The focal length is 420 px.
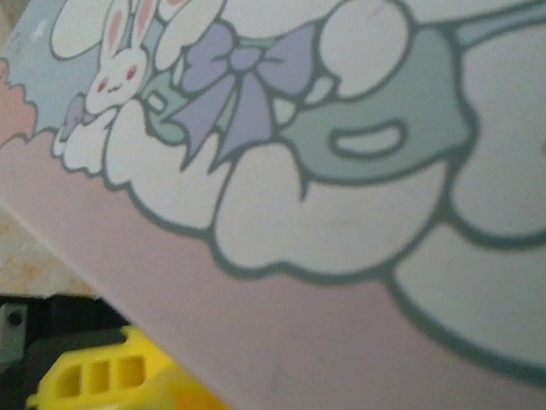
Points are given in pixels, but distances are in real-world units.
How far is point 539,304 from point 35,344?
171 mm

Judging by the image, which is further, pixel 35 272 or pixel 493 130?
pixel 35 272

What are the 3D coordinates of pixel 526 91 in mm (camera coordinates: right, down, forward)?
(23, -10, 36)

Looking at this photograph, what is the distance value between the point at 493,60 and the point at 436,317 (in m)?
0.025

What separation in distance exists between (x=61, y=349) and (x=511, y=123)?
0.534 ft

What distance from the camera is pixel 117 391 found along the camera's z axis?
0.142 metres

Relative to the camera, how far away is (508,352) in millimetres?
31

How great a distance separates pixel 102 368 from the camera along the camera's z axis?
0.148 metres

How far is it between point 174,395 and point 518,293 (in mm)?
57

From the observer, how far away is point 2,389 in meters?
0.154

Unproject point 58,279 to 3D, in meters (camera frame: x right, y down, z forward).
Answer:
(-0.328, 0.114, 0.657)

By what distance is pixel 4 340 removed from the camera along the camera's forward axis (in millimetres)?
175

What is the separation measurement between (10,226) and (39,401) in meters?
0.547

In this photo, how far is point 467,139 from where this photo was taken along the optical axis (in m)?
0.038

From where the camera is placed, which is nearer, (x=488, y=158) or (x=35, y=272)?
(x=488, y=158)

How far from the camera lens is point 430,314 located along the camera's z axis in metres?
0.035

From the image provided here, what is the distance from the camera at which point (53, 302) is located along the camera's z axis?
192 mm

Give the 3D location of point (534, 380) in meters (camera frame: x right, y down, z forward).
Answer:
(0.020, 0.013, 0.030)

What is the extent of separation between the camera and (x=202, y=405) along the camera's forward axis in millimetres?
68
